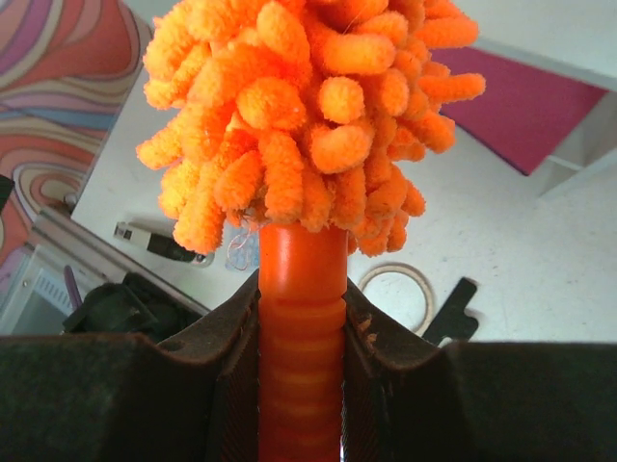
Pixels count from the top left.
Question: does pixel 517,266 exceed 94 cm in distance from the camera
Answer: nope

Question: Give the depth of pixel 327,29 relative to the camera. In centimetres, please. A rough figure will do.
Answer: about 9 cm

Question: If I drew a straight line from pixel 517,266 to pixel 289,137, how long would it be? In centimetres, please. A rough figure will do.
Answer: about 42 cm

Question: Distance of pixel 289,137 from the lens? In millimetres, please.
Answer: about 89 mm

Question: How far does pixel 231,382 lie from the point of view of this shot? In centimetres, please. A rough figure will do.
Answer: about 7 cm

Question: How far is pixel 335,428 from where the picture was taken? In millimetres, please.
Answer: about 107 mm

